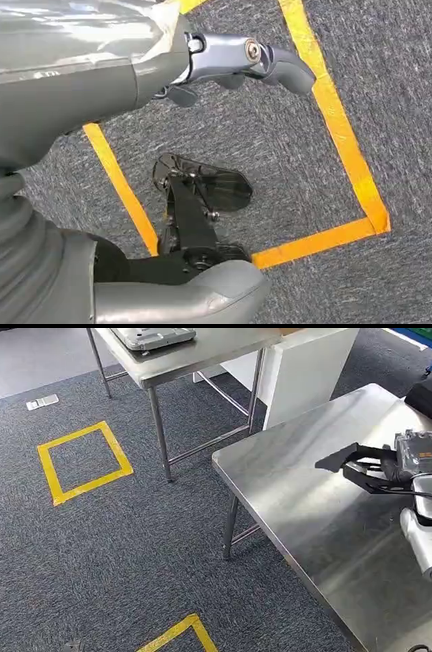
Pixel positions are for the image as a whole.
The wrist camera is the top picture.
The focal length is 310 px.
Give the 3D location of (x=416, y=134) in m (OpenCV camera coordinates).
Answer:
(0.146, -0.021, 0.211)

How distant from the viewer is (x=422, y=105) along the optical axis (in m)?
0.205

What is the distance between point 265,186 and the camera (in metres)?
0.259

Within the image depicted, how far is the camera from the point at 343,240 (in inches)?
9.88

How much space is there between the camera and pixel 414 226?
0.752 ft

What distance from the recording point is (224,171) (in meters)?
0.262

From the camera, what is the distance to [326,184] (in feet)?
0.793

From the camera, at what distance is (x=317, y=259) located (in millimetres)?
263

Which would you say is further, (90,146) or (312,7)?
(90,146)

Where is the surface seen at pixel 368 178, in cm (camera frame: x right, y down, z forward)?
(11.9, 1.3, 23.0)

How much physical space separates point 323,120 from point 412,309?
0.182 meters

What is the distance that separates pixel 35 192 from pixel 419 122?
1.198 feet

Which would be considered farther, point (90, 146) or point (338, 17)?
point (90, 146)

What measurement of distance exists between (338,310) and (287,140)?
164 mm

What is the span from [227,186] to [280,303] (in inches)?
5.03

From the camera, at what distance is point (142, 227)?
310 mm

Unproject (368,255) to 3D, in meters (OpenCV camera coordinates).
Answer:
(0.129, 0.079, 0.248)

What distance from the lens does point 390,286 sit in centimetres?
24.9

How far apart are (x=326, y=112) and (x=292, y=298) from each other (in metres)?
0.175

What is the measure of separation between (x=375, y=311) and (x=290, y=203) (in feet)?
0.412
